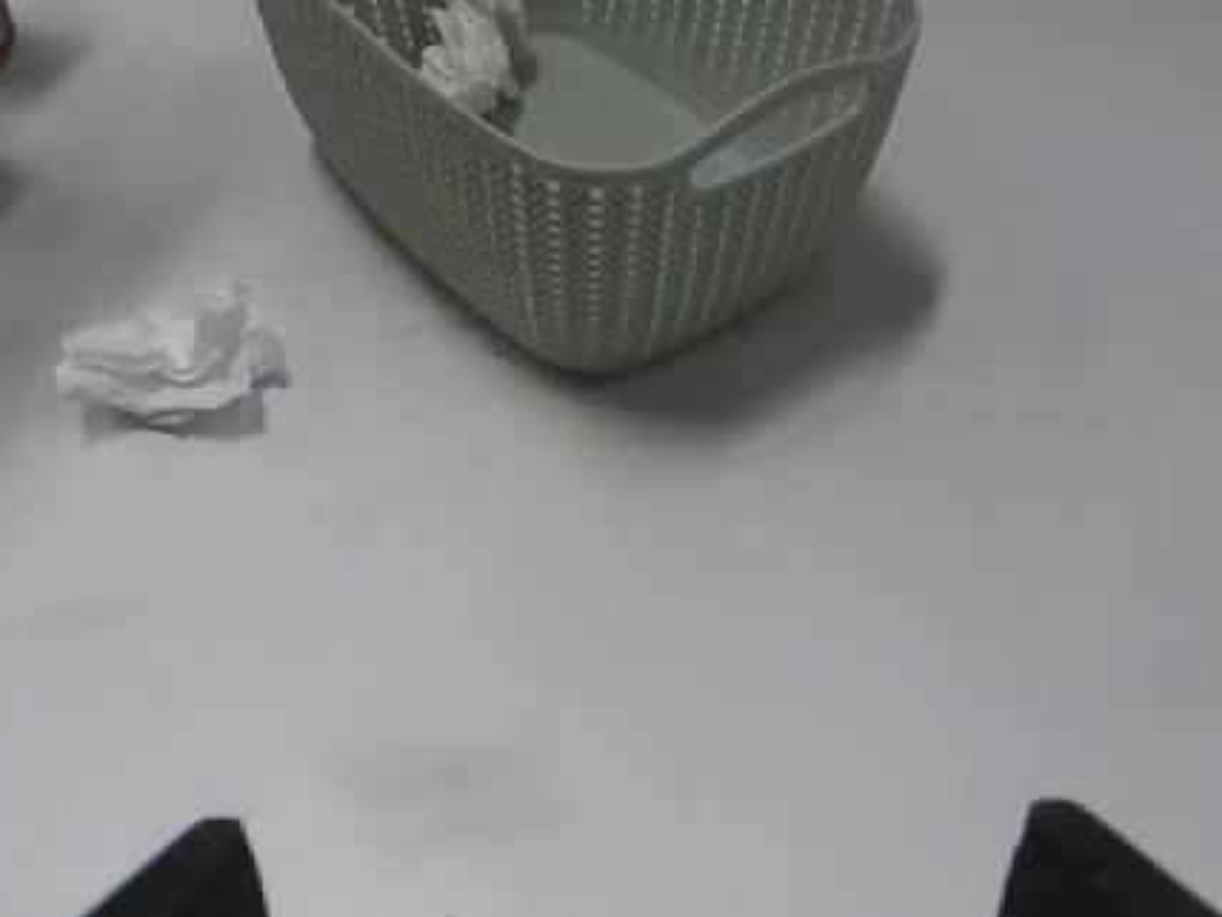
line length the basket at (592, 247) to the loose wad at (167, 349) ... 0.140 meters
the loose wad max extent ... 0.064 meters
